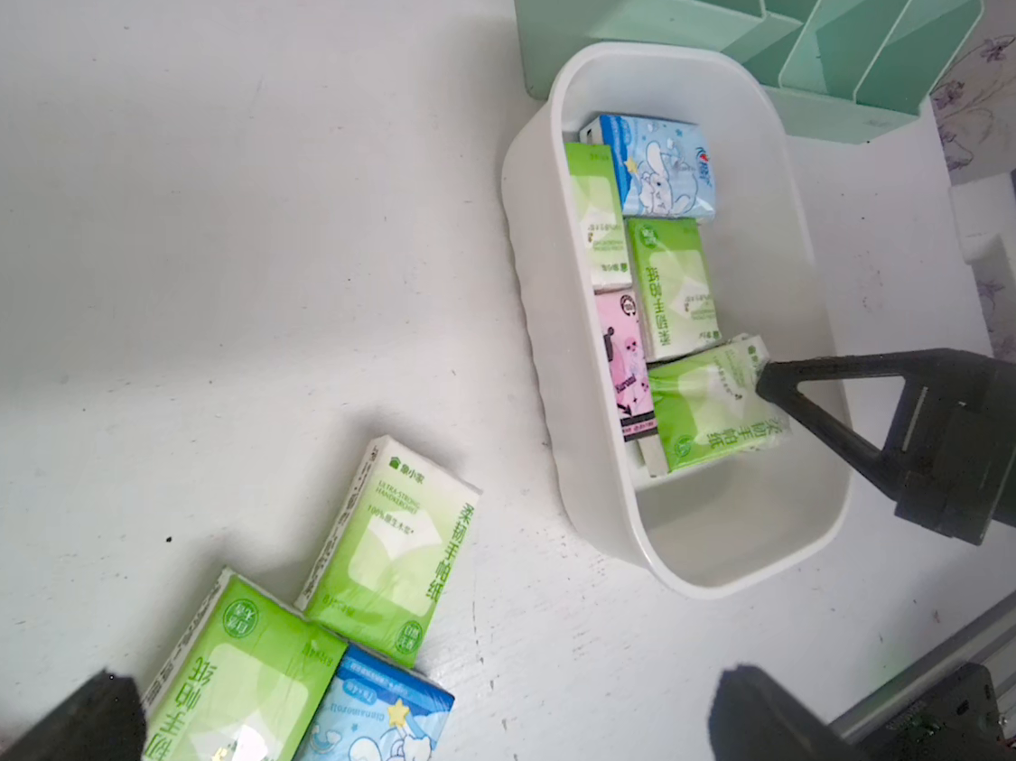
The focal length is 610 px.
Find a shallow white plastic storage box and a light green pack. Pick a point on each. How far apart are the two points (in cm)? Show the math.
Shallow white plastic storage box: pixel (781, 487), depth ≈ 33.5 cm
Light green pack: pixel (234, 694), depth ≈ 21.5 cm
Offset in the image plane ≈ 26.7 cm
Depth offset = 33.5 − 21.5 = 12.0 cm
Total distance = √(offset in the image plane² + depth offset²) = √(26.7² + 12.0²) = 29.3 cm
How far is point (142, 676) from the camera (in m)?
0.229
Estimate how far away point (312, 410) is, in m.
0.270
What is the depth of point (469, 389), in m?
0.305
